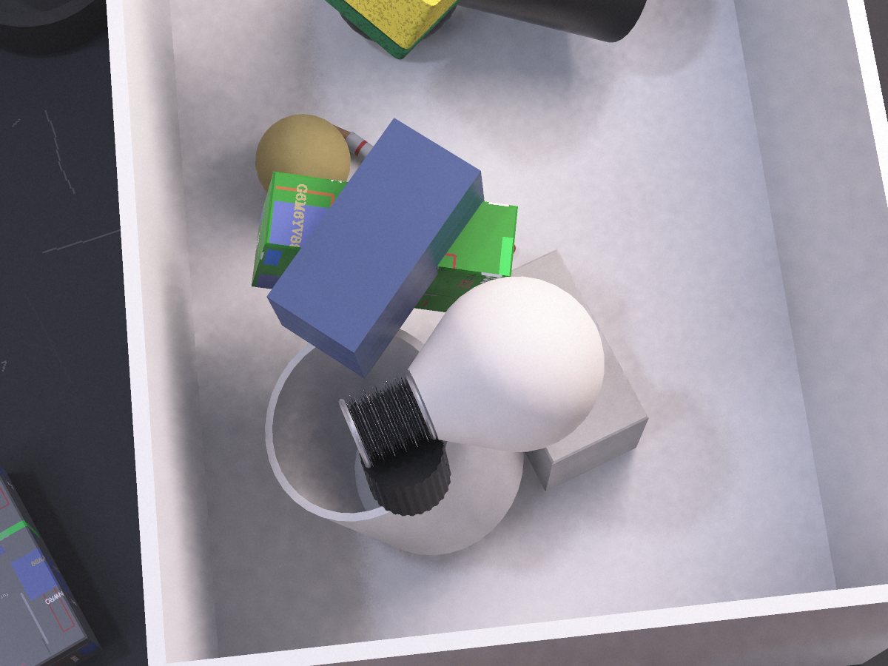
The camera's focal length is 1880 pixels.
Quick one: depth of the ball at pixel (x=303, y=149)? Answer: The camera sees the ball at pixel (x=303, y=149) at a depth of 76.9 cm.
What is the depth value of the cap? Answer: Measured from the camera, the cap is 63.5 cm away.
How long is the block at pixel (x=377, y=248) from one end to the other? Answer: The estimate for the length of the block at pixel (x=377, y=248) is 8.1 cm.
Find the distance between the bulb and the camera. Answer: Along the camera's viewing axis, the bulb is 60.6 cm out.
